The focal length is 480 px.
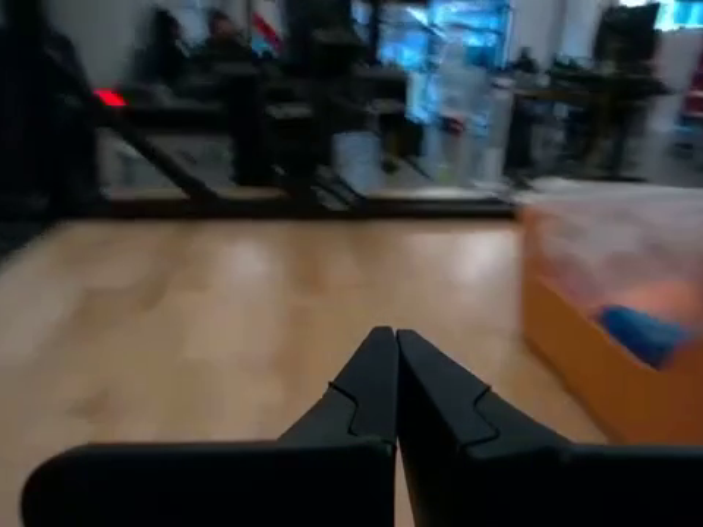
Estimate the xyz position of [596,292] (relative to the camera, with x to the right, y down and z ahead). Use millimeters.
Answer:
(215, 25, 415)

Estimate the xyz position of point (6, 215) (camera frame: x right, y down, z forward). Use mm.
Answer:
(-513, -71, 696)

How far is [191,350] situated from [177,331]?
0.119 ft

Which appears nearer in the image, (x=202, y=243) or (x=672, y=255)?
(x=672, y=255)

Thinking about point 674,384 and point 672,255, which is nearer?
point 674,384

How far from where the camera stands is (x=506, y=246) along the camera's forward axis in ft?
2.208

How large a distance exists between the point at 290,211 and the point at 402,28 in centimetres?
381.8

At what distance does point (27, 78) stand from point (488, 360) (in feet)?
2.215

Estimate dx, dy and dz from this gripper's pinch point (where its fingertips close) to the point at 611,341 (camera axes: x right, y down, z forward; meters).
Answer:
(0.164, 0.034, 0.207)

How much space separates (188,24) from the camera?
3859 mm

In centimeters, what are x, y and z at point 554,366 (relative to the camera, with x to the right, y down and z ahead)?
(17.4, 8.9, 40.6)

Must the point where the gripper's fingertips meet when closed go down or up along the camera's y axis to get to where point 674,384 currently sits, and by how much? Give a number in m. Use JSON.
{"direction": "down", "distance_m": 0.050}

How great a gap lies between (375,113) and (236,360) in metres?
0.358

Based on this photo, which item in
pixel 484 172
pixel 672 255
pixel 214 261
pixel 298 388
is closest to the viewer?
pixel 298 388

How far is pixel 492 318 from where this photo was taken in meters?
0.481

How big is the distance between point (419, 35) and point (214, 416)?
429.5 centimetres

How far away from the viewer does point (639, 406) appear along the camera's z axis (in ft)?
0.979

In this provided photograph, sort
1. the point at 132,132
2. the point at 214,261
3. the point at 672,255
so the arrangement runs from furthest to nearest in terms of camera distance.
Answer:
the point at 132,132 > the point at 214,261 > the point at 672,255

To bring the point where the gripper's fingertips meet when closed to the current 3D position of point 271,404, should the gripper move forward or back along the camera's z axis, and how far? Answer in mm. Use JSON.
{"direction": "forward", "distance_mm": 241}

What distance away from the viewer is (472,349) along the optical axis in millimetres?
428

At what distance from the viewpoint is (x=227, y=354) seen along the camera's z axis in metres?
0.405

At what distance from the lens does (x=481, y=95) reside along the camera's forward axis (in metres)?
4.048

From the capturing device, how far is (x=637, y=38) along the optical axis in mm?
3836

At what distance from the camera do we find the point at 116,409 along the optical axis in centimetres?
33.9

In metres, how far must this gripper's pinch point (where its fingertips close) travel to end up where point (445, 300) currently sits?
0.416

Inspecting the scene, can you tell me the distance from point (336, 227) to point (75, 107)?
0.406 m

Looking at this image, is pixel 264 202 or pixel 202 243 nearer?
pixel 202 243
